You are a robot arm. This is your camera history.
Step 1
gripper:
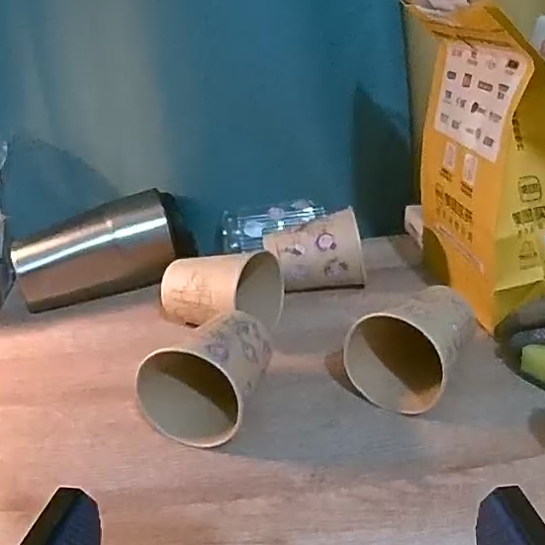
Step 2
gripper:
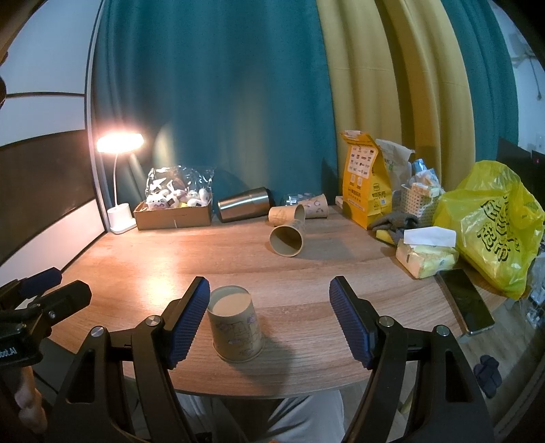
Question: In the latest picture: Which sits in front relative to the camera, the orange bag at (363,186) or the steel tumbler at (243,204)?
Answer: orange bag

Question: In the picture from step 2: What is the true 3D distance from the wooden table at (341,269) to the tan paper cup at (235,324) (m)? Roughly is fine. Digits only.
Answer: 0.26

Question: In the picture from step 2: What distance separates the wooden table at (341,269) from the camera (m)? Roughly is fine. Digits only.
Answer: 0.39

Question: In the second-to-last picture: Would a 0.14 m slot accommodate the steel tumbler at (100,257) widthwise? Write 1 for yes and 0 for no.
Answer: 1

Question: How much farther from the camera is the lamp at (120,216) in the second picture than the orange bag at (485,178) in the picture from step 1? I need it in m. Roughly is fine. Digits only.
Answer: 0.17

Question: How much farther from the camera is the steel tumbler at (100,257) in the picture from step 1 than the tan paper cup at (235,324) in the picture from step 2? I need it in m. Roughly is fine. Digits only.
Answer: 0.34

